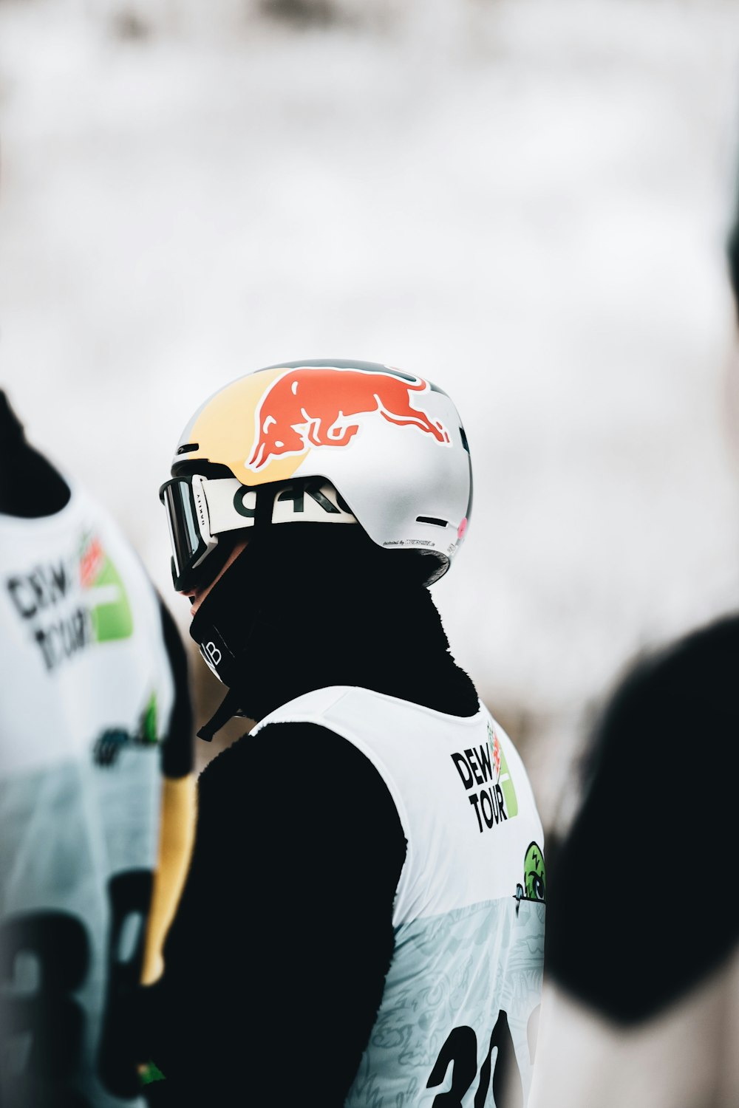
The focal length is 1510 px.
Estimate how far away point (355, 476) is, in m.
1.365
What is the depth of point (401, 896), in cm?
121.6
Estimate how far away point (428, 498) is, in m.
1.403
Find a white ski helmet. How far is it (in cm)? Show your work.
Location: (321, 462)
Edges: (173, 469), (468, 453)
Apparent size = √((468 - 173)² + (469 - 453)²) = 295 px
Physical size ≈ 27.0 cm
Distance = focal length × physical size / apparent size = 1510 × 27.0 / 295 = 138.2 cm
